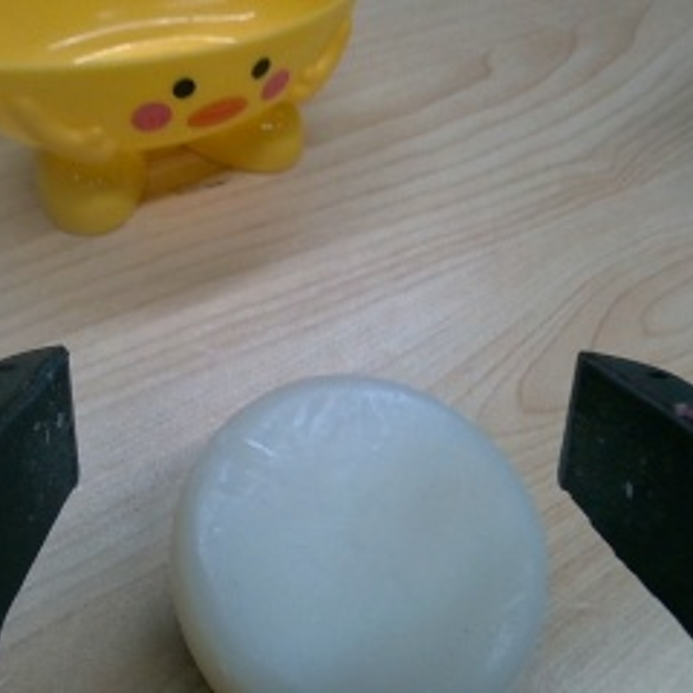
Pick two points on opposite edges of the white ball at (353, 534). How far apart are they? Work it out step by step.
True size ≈ 6.5 cm
Edges: (174, 534), (541, 534)
Size in the image = 541 - 174 = 367 px
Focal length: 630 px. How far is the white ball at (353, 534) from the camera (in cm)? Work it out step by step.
Depth = focal length × true size / size in the image = 630 × 6.5 / 367 = 11.2 cm
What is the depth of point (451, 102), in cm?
23.5
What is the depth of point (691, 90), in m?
0.25
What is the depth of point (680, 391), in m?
0.08
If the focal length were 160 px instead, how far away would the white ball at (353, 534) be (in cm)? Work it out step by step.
Depth = focal length × true size / size in the image = 160 × 6.5 / 367 = 2.8 cm
